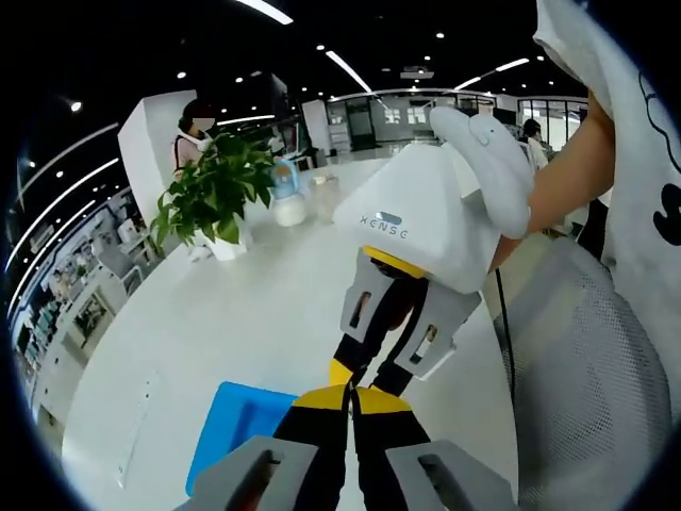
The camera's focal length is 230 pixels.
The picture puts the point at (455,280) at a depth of 3.3 inches.
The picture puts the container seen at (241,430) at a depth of 8.4 inches.
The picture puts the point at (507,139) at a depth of 2.2 inches.
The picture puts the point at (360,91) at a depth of 165.6 inches.
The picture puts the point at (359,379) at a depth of 6.6 inches.
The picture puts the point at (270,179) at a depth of 22.2 inches.
